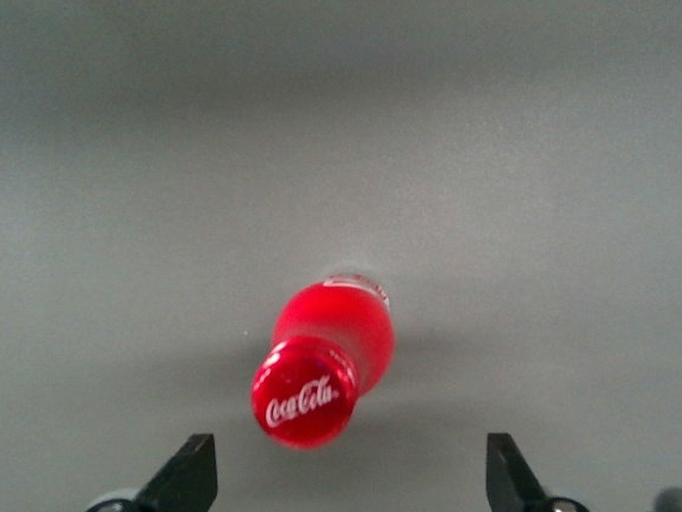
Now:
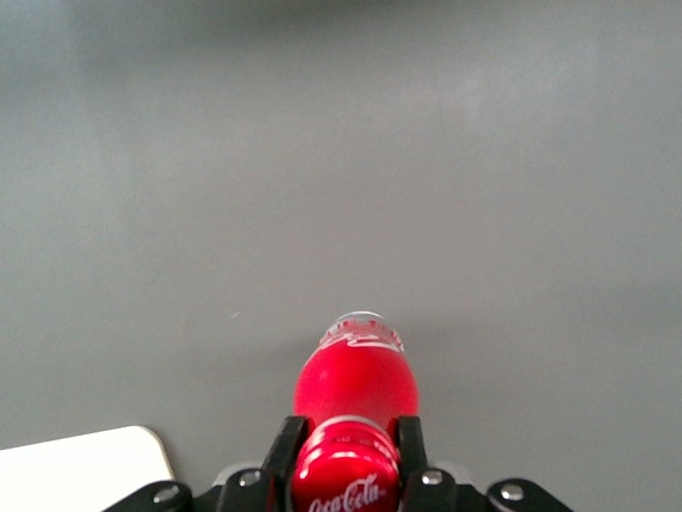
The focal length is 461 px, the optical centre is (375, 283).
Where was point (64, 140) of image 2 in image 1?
out of view
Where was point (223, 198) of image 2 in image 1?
out of view
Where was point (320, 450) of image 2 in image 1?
moved
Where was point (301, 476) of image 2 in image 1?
moved
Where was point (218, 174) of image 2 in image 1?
out of view
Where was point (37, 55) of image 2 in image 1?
out of view
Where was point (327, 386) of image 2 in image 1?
moved
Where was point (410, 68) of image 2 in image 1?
[273, 190]
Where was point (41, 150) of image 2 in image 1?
out of view
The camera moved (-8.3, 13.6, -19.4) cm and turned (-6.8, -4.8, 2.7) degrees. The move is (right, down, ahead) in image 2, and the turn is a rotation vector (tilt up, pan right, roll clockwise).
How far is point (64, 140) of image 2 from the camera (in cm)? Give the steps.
Same point in image 1: out of view, so can't triangulate
Depth by eye ≈ 53.4 cm
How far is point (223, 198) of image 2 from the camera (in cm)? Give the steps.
Same point in image 1: out of view, so can't triangulate
Depth by eye ≈ 53.2 cm
